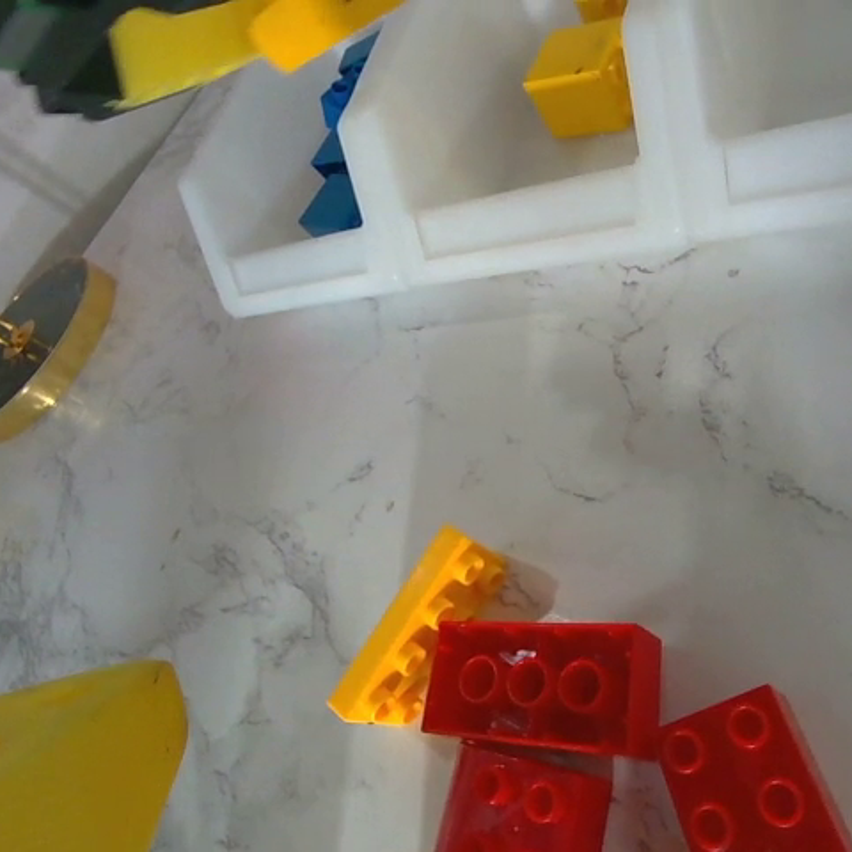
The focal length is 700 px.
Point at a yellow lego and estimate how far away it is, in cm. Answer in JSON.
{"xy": [458, 575], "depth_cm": 21.2}
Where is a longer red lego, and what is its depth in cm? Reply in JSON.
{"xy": [572, 687], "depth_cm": 18.4}
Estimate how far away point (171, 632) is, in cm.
30.8
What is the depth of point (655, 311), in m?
0.25
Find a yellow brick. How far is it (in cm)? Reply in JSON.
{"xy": [577, 87], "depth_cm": 29.0}
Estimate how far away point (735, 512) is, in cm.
20.4
